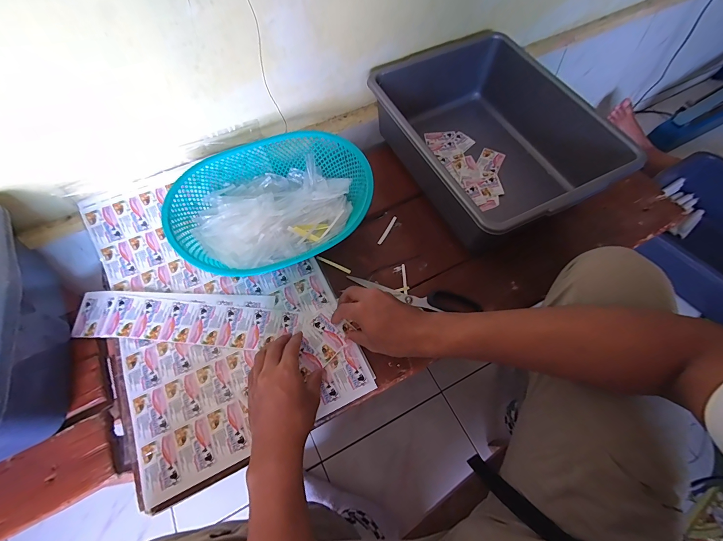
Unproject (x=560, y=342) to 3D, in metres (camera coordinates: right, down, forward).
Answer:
(0.197, 0.072, 0.317)

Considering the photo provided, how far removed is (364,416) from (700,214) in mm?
1074

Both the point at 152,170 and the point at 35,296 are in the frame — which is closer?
the point at 35,296

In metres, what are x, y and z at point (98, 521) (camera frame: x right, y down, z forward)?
(-0.526, 0.503, 0.644)

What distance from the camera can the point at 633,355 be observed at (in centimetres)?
28.9

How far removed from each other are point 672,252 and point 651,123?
0.685m

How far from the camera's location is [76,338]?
19.88 inches

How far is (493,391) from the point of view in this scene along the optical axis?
685 mm

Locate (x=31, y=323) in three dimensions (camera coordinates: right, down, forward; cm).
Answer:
(-47.3, 7.6, 46.2)

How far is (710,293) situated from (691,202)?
0.343 m

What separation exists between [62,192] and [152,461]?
44.6 cm

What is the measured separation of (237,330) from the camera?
499mm

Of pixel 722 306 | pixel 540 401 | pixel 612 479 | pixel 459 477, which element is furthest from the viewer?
pixel 722 306

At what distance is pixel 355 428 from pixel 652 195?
2.481ft

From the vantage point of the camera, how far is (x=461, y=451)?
689 mm

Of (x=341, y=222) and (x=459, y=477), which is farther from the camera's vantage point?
(x=459, y=477)

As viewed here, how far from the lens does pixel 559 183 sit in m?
0.614

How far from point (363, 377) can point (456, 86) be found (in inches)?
23.92

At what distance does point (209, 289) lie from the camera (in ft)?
1.748

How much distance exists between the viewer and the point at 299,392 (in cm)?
38.2

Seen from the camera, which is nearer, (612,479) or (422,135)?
(612,479)

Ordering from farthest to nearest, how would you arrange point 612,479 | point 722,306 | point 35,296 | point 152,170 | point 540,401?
point 722,306 > point 152,170 > point 35,296 > point 540,401 > point 612,479

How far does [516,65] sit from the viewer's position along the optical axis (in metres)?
0.609
